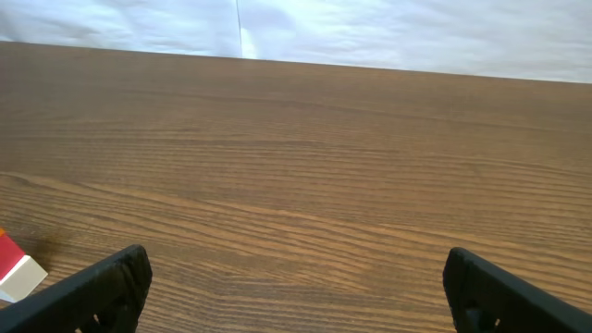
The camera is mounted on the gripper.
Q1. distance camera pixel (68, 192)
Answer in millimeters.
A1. ~323 millimeters

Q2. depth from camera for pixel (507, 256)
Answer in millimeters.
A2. ~267 millimeters

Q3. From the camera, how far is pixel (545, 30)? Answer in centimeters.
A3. ~49.3 centimeters

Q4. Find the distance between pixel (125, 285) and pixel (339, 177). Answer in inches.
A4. ~11.0 inches

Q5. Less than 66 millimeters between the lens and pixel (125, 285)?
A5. no

